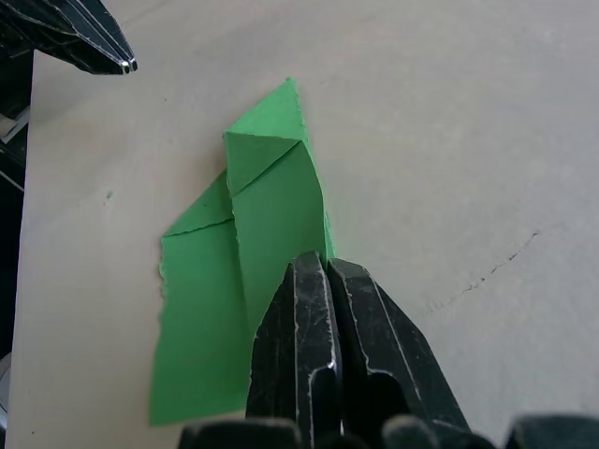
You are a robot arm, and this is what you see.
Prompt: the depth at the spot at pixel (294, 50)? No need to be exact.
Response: 201 mm.

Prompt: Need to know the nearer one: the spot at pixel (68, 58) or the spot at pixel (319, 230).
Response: The spot at pixel (319, 230).

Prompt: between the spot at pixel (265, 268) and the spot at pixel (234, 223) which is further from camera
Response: The spot at pixel (234, 223).

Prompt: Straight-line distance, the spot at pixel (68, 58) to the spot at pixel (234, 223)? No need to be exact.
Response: 99 mm.

